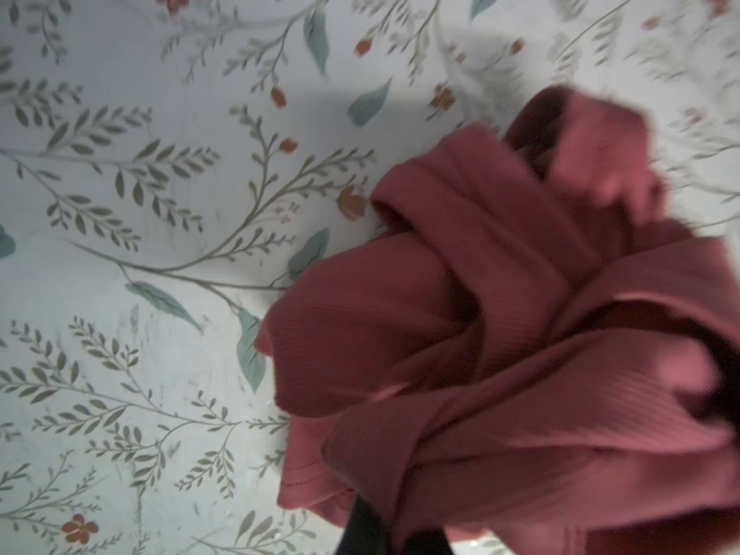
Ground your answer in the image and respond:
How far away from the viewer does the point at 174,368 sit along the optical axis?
0.16 m

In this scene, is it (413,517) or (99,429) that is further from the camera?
(99,429)

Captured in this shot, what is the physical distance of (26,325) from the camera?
160mm

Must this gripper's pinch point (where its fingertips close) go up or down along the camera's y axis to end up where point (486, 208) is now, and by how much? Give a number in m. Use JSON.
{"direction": "up", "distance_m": 0.077}

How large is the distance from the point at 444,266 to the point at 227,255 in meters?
0.11

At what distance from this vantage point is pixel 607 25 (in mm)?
174

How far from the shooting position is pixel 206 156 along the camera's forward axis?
0.534 feet

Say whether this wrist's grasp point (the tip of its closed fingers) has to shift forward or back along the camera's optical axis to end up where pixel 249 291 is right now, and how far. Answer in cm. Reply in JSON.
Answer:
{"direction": "forward", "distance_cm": 7.2}

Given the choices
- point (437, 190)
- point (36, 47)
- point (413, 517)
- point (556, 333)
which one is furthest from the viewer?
point (36, 47)

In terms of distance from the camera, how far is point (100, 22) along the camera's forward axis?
0.16 metres

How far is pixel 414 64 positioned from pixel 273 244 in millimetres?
118

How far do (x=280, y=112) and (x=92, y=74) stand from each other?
0.09m

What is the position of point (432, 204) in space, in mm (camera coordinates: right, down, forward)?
(27, -29, 129)

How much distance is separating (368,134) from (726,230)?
231 millimetres

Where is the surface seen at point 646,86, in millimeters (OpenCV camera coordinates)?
(167, -108, 176)

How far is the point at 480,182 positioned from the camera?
0.408ft

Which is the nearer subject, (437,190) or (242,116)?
(437,190)

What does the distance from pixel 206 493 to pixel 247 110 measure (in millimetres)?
184

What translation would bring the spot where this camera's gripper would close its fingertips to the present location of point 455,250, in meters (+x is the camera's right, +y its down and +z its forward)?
(0.027, -0.060, 0.023)

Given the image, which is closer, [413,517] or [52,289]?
[413,517]

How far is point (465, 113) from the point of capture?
17.0cm

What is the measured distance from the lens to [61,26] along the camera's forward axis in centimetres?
15.8

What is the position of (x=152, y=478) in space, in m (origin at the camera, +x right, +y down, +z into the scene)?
(-0.109, 0.095, 0.165)

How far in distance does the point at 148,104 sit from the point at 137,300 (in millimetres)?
91

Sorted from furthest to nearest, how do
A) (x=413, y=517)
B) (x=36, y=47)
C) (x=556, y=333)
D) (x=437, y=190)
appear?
(x=36, y=47), (x=437, y=190), (x=556, y=333), (x=413, y=517)

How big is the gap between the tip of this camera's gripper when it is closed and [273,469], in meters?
0.10

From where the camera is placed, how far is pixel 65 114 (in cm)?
15.9
